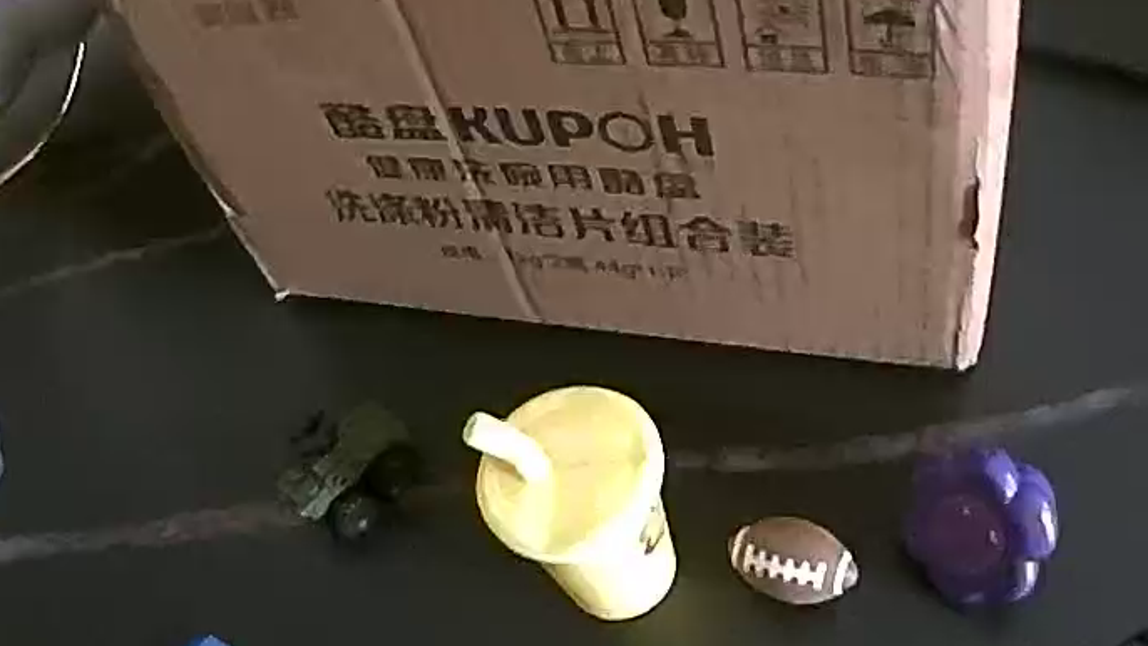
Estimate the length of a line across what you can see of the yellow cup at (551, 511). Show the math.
Physical size ≈ 3.9 cm
Endpoints: (488, 524), (660, 490)
Size in the image = √((660 - 488)² + (524 - 490)²) = 175 px
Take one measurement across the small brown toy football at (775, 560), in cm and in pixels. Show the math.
Physical size ≈ 3.1 cm
Endpoints: (730, 560), (855, 560)
Size in the image = 855 - 730 = 125 px
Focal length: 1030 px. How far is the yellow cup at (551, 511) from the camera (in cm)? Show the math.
Depth = focal length · physical size / size in the image = 1030 · 3.9 / 175 = 23.0 cm
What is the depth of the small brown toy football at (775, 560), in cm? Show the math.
Depth = focal length · physical size / size in the image = 1030 · 3.1 / 125 = 25.5 cm
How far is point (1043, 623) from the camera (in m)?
0.240
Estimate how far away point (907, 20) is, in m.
0.188
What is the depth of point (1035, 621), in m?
0.240
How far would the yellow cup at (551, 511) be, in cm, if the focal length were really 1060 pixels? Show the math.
Depth = focal length · physical size / size in the image = 1060 · 3.9 / 175 = 23.6 cm
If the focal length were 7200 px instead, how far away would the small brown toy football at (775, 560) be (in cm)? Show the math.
Depth = focal length · physical size / size in the image = 7200 · 3.1 / 125 = 178.6 cm
